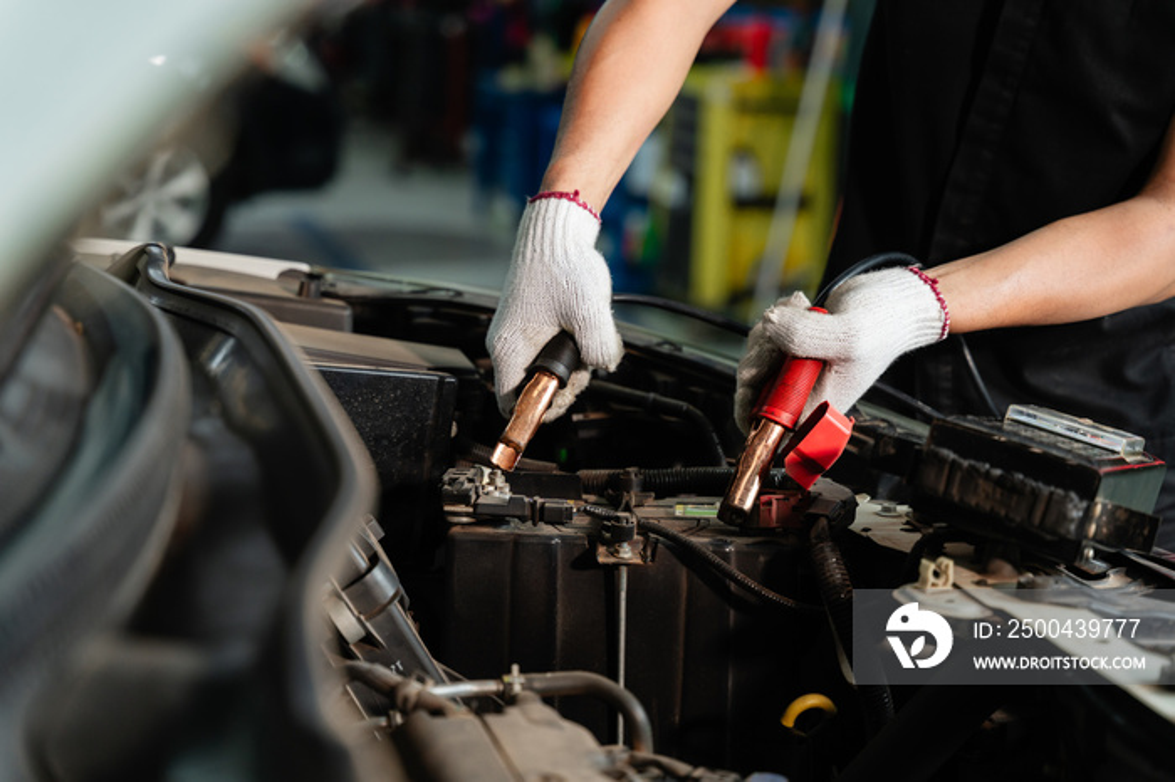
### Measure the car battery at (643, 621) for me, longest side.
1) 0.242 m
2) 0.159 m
1

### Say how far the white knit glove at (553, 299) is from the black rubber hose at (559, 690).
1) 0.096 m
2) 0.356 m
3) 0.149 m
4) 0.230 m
2

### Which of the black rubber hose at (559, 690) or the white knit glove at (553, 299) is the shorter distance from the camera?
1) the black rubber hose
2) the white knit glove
1

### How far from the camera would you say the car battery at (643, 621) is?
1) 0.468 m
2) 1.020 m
2

